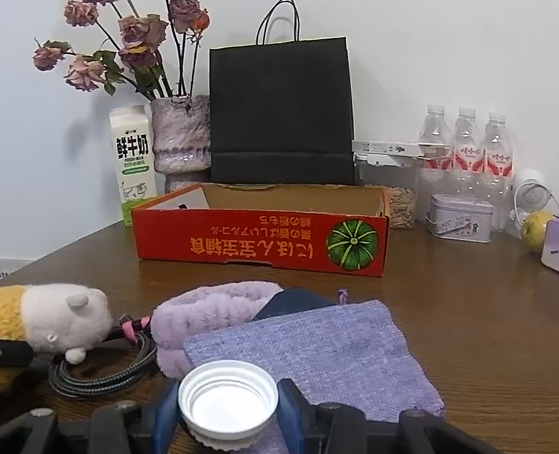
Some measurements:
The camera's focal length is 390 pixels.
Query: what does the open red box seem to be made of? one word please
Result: cardboard
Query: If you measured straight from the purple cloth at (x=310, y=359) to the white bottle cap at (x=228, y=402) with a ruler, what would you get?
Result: 3.4in
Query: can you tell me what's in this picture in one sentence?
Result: a gripper holds a white lid in front of a brown table with a purple cloth, a fluffy headband, a plush toy, an open red box, a black bag, a vase of flowers, a milk carton and some clear bottles.
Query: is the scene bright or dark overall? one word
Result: bright
